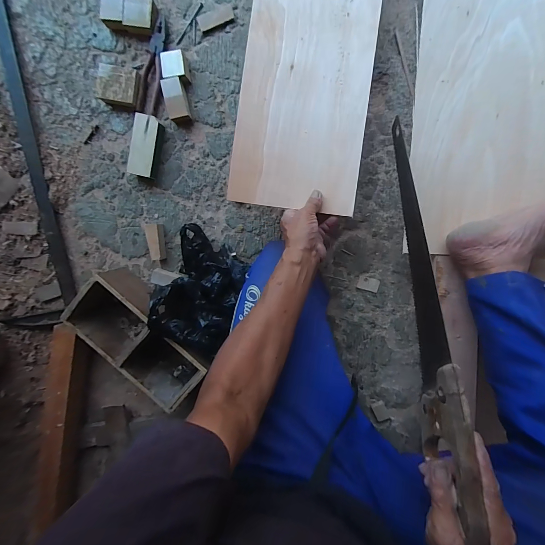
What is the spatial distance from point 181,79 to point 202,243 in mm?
348

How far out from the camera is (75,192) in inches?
27.36

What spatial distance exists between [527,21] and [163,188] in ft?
2.449

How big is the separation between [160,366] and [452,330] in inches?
24.69

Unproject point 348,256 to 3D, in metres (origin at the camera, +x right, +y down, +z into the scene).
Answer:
(0.171, -0.039, 0.637)

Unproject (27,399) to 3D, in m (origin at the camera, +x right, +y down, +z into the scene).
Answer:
(-0.570, 0.293, 0.757)

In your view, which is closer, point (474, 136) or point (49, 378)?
point (474, 136)

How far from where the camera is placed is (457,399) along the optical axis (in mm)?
301

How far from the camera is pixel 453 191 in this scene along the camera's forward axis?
49.0 centimetres

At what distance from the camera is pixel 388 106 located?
570 millimetres

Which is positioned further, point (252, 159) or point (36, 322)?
point (36, 322)

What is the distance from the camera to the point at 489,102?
453 millimetres

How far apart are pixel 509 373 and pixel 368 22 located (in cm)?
60.8

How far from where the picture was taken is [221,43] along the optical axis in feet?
1.965

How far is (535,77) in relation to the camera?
0.434 metres

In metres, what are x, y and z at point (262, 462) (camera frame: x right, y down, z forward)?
(-0.010, 0.244, 0.400)

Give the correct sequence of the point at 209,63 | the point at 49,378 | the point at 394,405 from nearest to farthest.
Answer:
1. the point at 209,63
2. the point at 394,405
3. the point at 49,378

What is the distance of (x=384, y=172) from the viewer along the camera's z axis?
59.3 centimetres

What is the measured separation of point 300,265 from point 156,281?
411 millimetres

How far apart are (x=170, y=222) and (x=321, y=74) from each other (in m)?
0.442

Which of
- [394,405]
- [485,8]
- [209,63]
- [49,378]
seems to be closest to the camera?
[485,8]

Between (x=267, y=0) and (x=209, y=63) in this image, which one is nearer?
(x=267, y=0)

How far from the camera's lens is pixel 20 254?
28.04 inches
